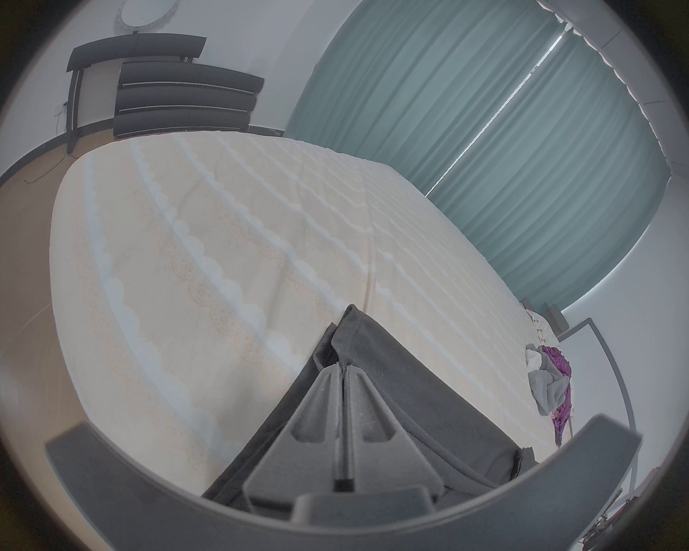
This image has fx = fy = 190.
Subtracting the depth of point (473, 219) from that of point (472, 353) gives -101 cm.
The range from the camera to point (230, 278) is 14 cm.
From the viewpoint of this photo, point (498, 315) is 50 cm away.
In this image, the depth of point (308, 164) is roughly 39 cm.
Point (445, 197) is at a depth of 132 cm.
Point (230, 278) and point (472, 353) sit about 38 cm from each other.
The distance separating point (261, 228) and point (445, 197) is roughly 156 cm.
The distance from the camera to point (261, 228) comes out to 20 cm.
